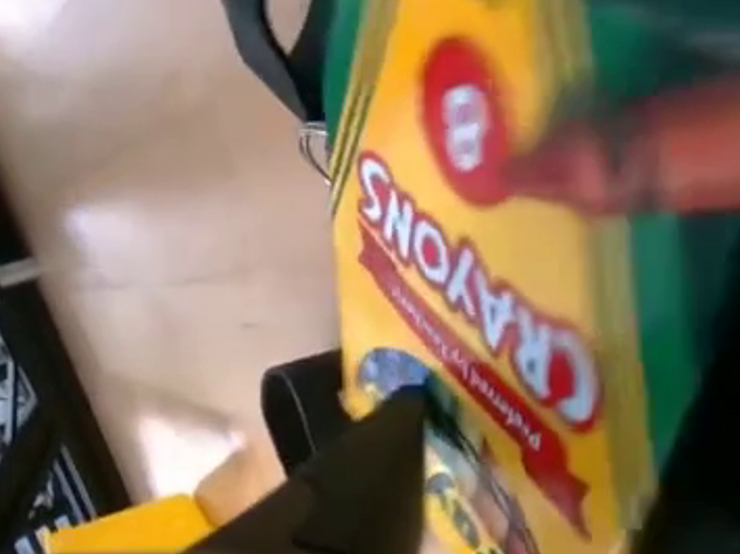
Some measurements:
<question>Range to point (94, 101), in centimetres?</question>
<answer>23.8 centimetres</answer>
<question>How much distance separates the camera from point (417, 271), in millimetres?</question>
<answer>98 millimetres</answer>
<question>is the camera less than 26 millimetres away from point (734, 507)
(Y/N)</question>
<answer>N</answer>
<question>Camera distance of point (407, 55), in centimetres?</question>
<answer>8.8 centimetres</answer>
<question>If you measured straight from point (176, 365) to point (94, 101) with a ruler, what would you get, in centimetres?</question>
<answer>9.9 centimetres</answer>
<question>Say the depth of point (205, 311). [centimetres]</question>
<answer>23.0 centimetres</answer>
